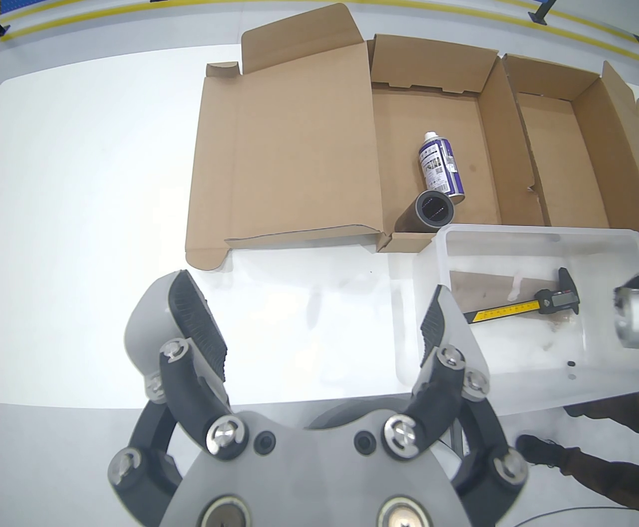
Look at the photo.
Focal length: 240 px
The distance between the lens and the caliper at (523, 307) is 0.328 m.
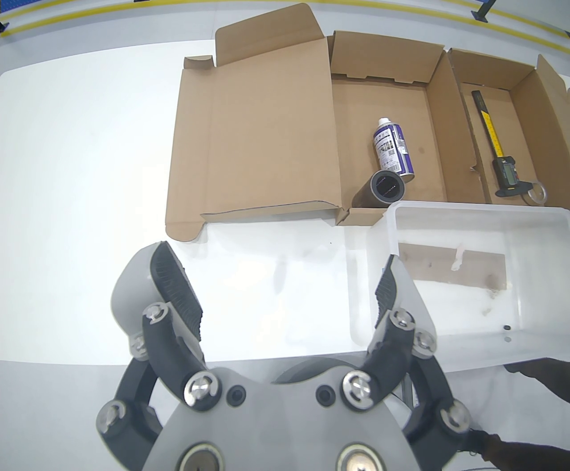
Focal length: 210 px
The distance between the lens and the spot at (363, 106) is 0.392 m.
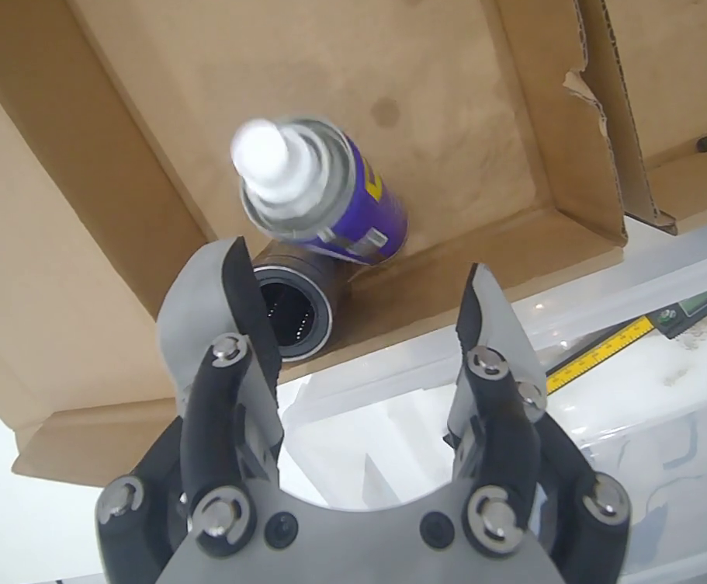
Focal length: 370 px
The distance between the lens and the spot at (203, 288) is 0.107 m.
